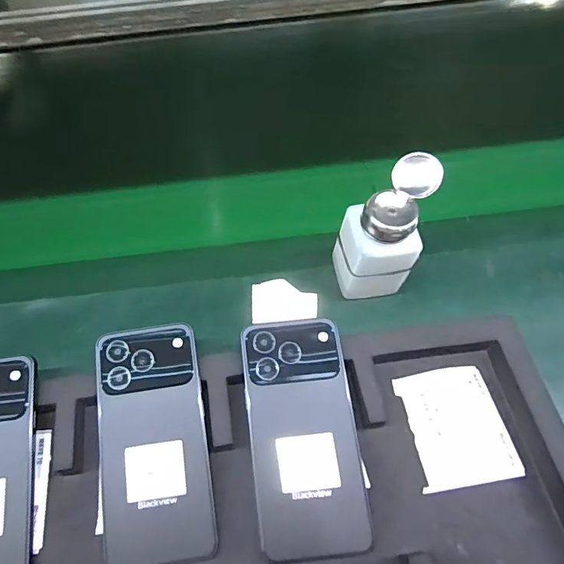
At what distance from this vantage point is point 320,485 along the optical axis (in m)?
0.301

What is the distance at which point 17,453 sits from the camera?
0.939 feet

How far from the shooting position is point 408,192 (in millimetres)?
339

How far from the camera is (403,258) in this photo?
35.7 centimetres

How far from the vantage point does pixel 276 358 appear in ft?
1.072

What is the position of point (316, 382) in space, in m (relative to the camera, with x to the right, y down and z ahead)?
(0.023, 0.076, 0.327)

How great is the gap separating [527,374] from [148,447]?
0.930 ft

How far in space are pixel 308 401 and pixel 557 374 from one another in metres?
0.214

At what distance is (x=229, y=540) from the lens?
285 mm

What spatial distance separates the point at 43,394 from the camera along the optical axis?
1.022 feet

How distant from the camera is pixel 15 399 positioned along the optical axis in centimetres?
30.1

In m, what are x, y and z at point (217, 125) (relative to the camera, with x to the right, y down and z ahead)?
(-0.125, -0.285, 0.795)

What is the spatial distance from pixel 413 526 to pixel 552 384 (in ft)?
0.557

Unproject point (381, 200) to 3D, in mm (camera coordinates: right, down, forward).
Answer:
(72, -60, 337)

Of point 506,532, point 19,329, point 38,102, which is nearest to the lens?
point 506,532

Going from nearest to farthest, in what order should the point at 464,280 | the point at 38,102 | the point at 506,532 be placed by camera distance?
the point at 506,532 → the point at 464,280 → the point at 38,102

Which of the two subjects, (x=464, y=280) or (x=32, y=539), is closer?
(x=32, y=539)

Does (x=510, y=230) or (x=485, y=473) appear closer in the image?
(x=485, y=473)

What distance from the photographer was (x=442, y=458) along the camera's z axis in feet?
1.077

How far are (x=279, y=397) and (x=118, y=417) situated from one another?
11.8 cm

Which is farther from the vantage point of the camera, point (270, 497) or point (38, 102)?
point (38, 102)

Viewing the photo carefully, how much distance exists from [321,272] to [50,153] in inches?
19.52

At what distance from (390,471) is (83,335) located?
280 millimetres
